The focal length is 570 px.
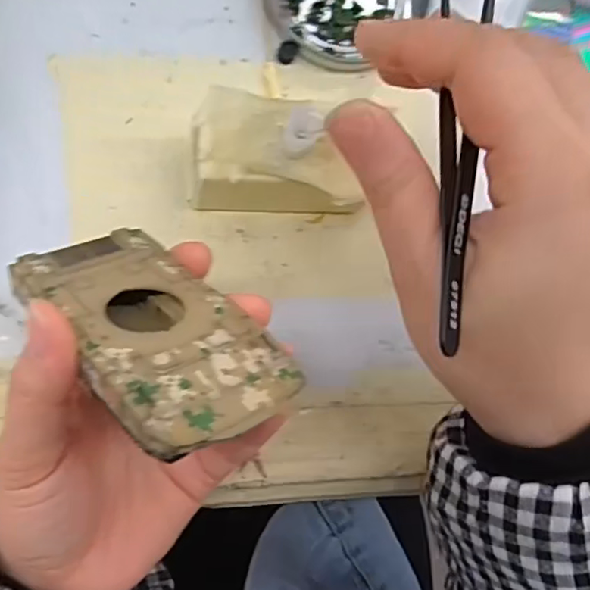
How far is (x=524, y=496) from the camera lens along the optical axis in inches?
7.35

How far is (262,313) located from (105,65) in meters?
0.16

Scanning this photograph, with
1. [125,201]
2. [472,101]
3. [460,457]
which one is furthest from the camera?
[125,201]

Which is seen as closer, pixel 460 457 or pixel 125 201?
pixel 460 457

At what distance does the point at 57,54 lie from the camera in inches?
10.52

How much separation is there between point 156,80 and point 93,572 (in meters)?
0.22

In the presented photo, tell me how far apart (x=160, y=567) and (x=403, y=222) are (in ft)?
0.59

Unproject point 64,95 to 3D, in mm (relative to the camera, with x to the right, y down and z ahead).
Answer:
(-105, -87, 262)

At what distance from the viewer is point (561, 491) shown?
0.604ft

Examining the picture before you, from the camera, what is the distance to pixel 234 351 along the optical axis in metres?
0.16

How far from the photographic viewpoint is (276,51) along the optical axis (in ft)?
0.95

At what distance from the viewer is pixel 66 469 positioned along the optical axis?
0.558 feet

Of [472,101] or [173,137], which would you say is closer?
[472,101]

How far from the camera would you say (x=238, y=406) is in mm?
147

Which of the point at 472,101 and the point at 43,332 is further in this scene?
the point at 472,101

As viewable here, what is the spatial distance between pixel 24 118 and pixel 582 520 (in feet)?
0.86

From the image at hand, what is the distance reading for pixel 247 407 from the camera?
0.482 feet

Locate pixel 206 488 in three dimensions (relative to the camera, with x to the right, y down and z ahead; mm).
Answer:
(-34, 75, 207)

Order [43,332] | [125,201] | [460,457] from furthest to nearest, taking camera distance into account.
[125,201], [460,457], [43,332]

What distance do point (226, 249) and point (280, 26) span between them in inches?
4.25

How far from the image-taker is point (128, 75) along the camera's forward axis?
0.898 feet

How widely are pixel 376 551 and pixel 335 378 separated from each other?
21.9 centimetres

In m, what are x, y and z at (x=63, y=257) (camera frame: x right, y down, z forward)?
(-0.078, -0.012, 0.187)
